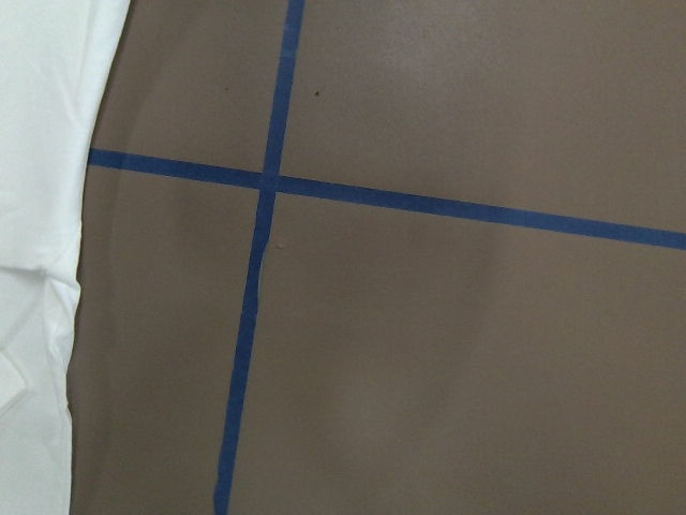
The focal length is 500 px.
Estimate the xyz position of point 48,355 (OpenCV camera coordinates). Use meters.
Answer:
(-0.174, 0.059, 0.292)

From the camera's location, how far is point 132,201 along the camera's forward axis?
0.981ft

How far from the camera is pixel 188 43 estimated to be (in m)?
0.301

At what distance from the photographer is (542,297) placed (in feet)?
0.994

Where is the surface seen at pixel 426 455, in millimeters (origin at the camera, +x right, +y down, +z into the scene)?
(50, 121, 301)

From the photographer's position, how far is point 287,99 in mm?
301

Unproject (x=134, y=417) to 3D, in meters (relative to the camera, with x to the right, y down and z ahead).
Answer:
(-0.126, 0.097, 0.298)

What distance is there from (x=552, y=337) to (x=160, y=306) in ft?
0.783

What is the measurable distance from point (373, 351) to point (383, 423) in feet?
0.144

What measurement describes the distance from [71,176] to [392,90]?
197 mm

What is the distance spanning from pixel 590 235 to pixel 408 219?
0.112 meters

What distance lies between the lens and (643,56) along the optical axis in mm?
305

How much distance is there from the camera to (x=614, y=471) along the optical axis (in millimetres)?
303

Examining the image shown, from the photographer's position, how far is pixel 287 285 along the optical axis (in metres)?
0.300

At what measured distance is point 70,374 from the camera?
297 mm

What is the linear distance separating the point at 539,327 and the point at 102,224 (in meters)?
0.272

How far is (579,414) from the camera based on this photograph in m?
0.303

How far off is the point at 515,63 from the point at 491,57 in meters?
0.015
